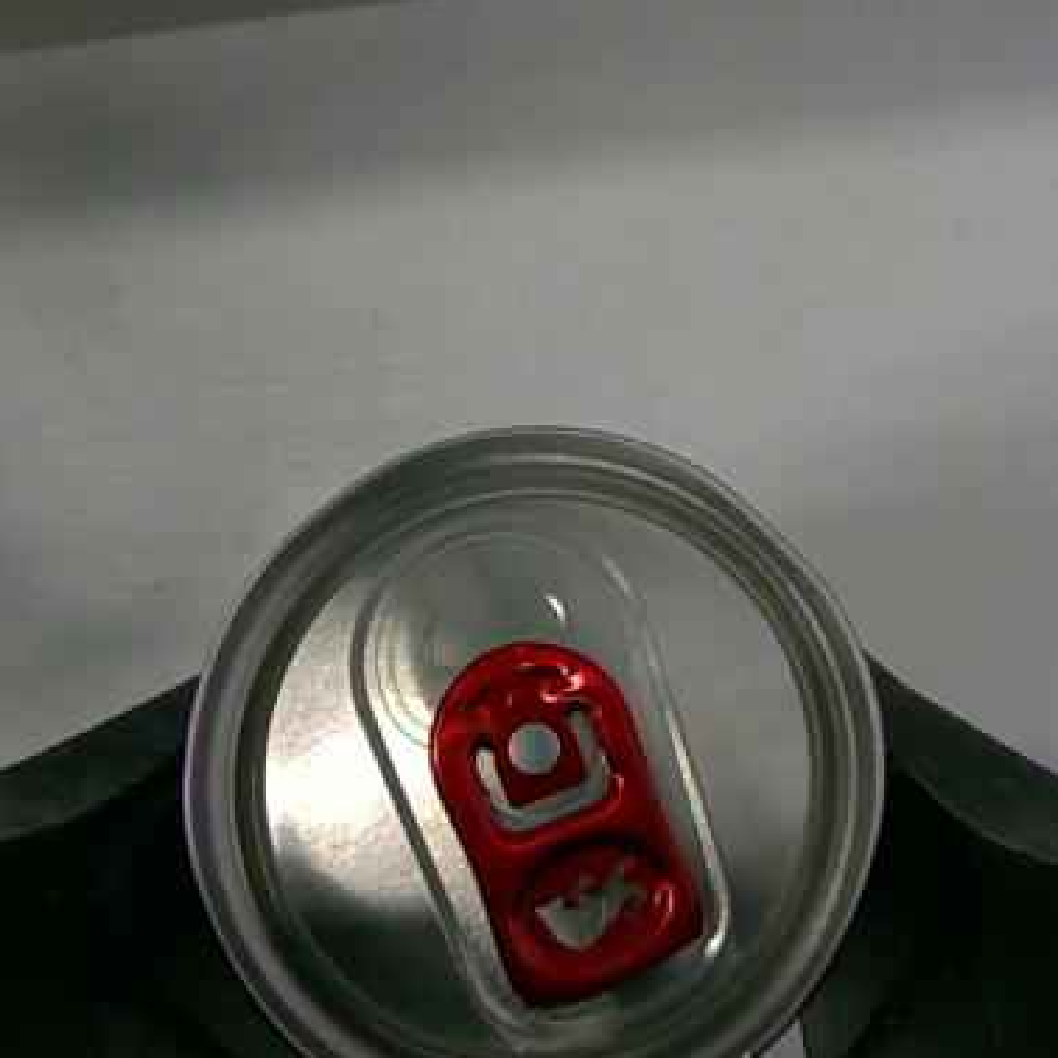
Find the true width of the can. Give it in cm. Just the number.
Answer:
5.1
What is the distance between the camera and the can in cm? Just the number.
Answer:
8.3
